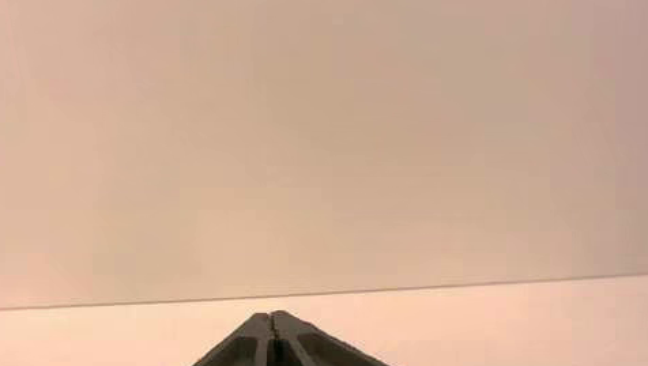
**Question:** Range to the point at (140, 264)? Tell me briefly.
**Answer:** The camera is separated from the point at (140, 264) by 674 millimeters.

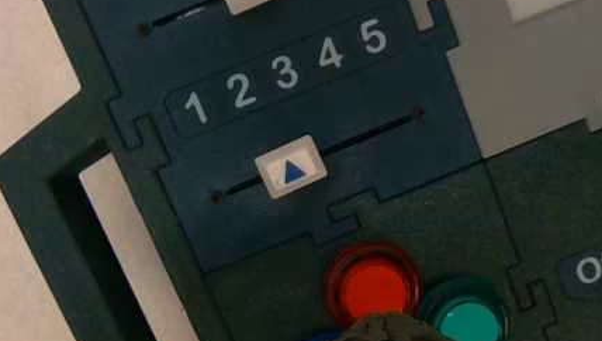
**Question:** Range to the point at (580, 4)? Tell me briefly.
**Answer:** The camera is separated from the point at (580, 4) by 196 millimeters.

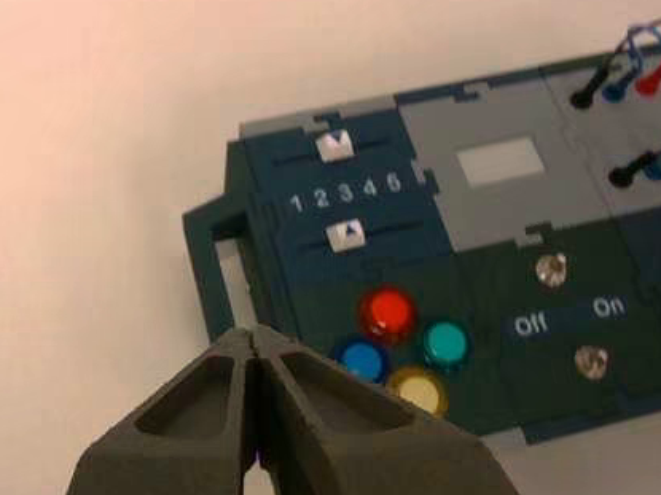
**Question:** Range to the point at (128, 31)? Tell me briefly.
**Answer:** The camera is separated from the point at (128, 31) by 530 millimeters.

